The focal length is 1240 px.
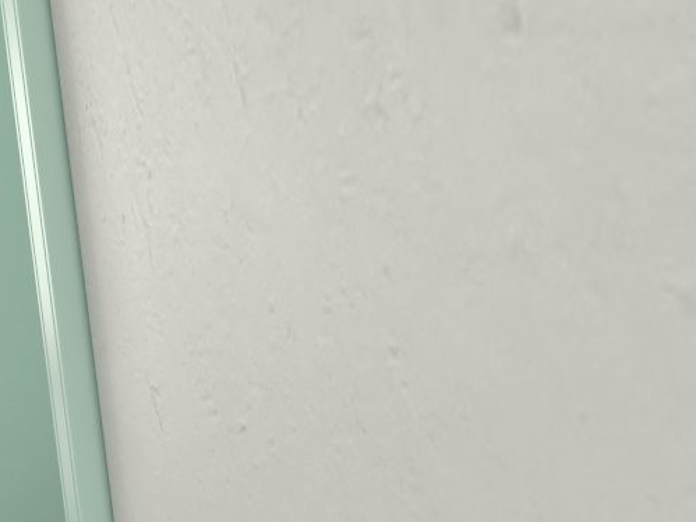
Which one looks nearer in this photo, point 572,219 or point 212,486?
point 572,219

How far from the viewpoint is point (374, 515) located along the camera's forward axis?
410mm

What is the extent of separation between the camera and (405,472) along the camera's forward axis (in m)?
0.39

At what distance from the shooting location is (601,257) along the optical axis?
0.28 metres

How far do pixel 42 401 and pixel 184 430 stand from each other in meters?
1.01

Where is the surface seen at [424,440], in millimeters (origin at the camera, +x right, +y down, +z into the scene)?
(23, 54, 371)

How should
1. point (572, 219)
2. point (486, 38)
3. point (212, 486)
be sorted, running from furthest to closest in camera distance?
1. point (212, 486)
2. point (486, 38)
3. point (572, 219)

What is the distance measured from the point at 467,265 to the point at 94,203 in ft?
1.33

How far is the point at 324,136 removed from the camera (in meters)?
0.41

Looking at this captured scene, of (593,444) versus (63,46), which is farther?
(63,46)

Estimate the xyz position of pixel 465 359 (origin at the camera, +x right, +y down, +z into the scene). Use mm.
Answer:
(32, 27, 343)

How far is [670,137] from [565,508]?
0.10 m

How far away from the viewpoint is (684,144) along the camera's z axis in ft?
0.83

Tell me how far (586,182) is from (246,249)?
0.22 metres

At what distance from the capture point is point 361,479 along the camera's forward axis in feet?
1.36

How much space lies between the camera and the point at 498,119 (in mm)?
313

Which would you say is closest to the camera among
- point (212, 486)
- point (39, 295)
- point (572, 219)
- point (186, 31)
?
point (572, 219)

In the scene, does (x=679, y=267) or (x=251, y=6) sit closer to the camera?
(x=679, y=267)

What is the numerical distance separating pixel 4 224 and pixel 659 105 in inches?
53.4

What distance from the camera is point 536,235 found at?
1.00ft

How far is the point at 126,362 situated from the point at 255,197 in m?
0.24

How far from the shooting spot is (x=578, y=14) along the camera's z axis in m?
0.28

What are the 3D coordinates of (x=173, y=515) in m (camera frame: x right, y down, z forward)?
(-0.09, 0.13, 0.63)
